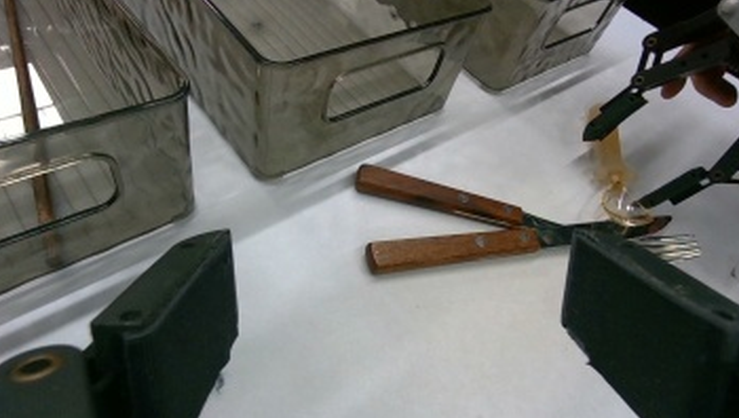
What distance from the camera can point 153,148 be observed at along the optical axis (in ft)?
0.585

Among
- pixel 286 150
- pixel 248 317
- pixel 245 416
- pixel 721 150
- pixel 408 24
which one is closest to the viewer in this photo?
pixel 245 416

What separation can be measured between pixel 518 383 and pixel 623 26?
0.430 metres

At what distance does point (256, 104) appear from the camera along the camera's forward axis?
0.212m

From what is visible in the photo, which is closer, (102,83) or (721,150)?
(102,83)

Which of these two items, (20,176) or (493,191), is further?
(493,191)

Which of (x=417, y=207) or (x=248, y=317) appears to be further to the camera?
(x=417, y=207)

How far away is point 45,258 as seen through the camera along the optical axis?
182 mm

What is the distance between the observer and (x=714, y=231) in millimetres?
311

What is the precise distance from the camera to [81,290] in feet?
0.629

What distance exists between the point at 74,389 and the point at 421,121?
279 millimetres

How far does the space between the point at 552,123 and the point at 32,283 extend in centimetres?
33.3

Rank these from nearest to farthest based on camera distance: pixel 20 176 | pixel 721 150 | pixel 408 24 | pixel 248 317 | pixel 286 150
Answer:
1. pixel 20 176
2. pixel 248 317
3. pixel 286 150
4. pixel 408 24
5. pixel 721 150

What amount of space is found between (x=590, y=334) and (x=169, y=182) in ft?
0.569

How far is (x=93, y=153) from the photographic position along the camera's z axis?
0.530 feet

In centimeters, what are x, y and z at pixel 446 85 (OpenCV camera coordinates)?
(5.0, -8.0, 30.0)

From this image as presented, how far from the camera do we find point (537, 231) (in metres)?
0.261

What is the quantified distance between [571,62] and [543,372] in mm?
299

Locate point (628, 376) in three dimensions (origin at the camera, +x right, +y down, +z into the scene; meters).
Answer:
(0.046, 0.030, 0.081)

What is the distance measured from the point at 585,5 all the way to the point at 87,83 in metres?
0.338

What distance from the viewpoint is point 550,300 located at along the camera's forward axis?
24.5cm

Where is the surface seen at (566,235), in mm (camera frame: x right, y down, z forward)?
(116, 16, 270)

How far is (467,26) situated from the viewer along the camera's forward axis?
26.2cm
